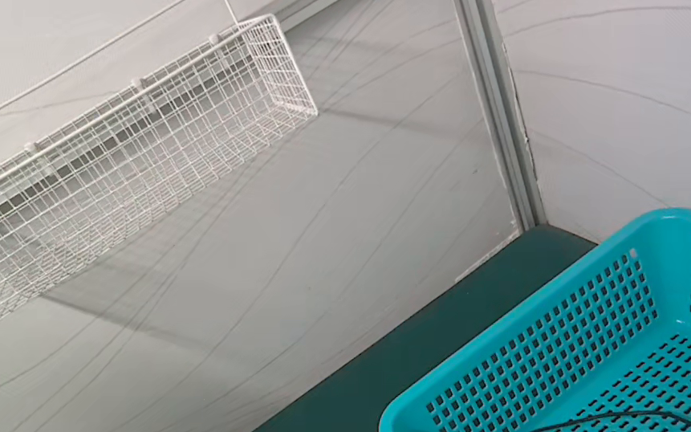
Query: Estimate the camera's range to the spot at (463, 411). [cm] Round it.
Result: 48 cm
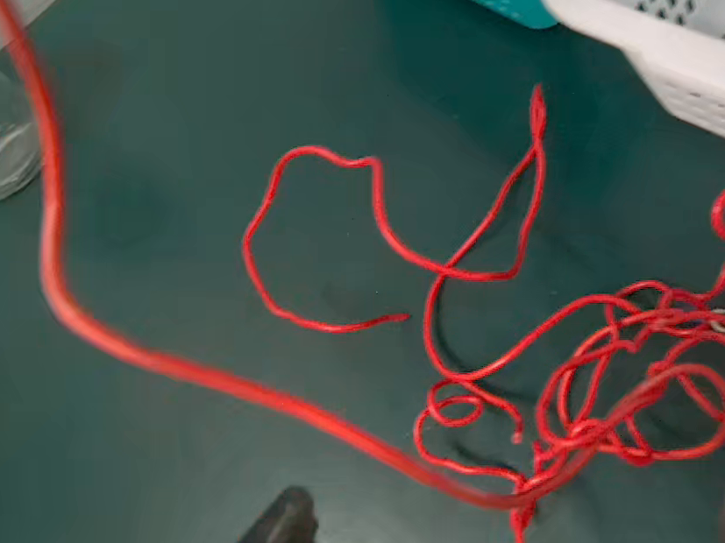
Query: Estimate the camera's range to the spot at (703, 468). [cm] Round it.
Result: 21 cm
